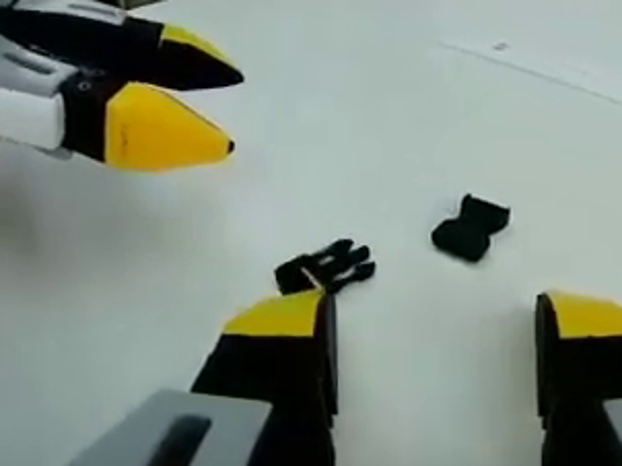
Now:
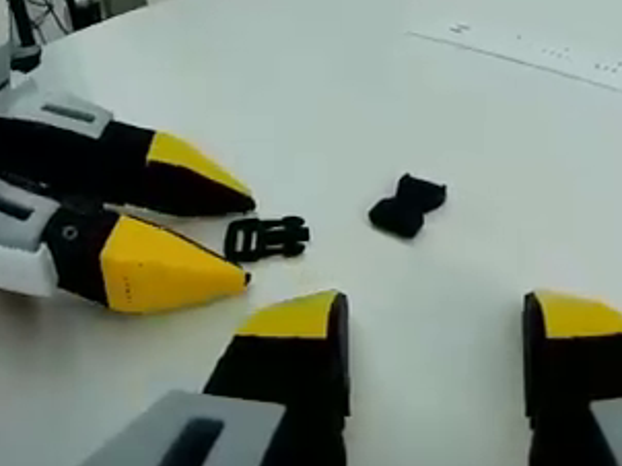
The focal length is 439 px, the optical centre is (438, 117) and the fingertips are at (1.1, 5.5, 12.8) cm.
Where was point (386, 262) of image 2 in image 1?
[451, 288]
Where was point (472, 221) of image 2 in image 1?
[530, 243]
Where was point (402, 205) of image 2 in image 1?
[466, 226]
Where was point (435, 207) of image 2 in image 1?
[499, 229]
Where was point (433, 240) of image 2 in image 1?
[496, 262]
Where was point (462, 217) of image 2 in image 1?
[523, 238]
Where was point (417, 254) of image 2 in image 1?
[481, 278]
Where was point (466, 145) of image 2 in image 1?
[508, 162]
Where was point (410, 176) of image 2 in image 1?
[473, 197]
